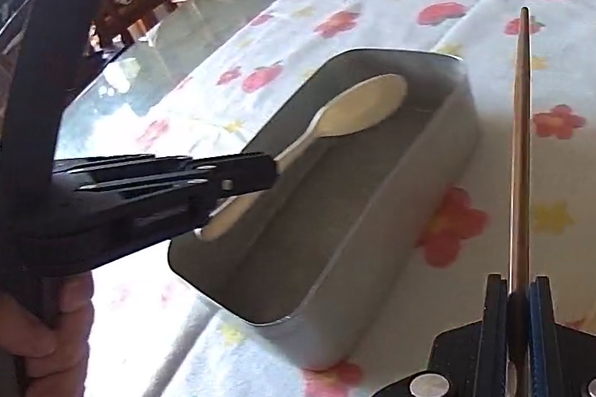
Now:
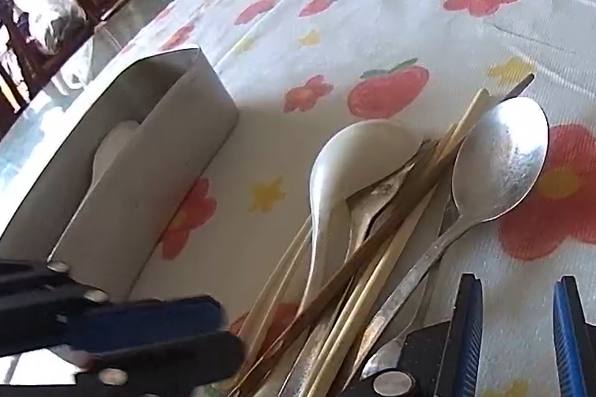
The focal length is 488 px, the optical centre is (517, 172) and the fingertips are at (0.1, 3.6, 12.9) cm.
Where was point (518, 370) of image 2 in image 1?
out of view
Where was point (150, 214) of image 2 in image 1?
[417, 218]
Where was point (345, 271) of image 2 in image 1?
out of view
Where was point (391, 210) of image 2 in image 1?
out of view
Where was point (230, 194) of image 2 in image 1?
[501, 209]
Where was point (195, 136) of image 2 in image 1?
[457, 146]
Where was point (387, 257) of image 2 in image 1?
out of view
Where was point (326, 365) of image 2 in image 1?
out of view
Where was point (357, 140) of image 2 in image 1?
out of view
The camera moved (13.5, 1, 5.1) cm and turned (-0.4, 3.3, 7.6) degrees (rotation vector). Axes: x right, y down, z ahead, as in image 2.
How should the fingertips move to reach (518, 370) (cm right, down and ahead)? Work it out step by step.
Same point in image 1: out of view, so can't triangulate
Estimated depth ≈ 14.7 cm
Right of the camera ≈ 0.0 cm
Down from the camera ≈ 6.3 cm
From the fingertips = (right, down, depth) − fingertips = (0.0, 6.3, 14.7) − (0.1, 3.6, 12.9) = (-0.1, 2.7, 1.8) cm
Is that point where the fingertips would close? no
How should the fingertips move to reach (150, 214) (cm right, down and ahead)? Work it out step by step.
Same point in image 1: (417, 218)
Lens distortion: too large to triangulate
Estimated depth ≈ 21.4 cm
Right of the camera ≈ -20.4 cm
Down from the camera ≈ 2.3 cm
From the fingertips = (right, down, depth) − fingertips = (-20.4, 2.3, 21.4) − (0.1, 3.6, 12.9) = (-20.5, -1.3, 8.5) cm
Is that point where the fingertips would close? no
